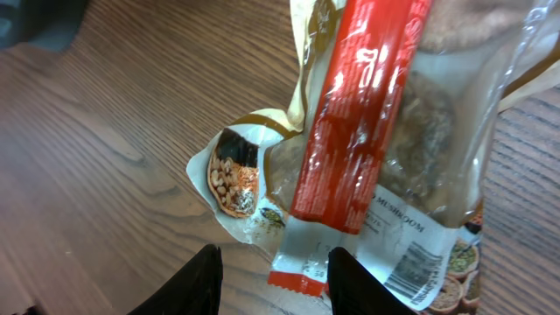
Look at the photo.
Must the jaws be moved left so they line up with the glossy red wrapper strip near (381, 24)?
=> No.
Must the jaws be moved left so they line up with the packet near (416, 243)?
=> No.
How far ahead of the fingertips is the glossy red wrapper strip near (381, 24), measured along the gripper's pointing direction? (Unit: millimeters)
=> Approx. 39 millimeters.
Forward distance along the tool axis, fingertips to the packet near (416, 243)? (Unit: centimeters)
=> Approx. 0.9 centimeters.
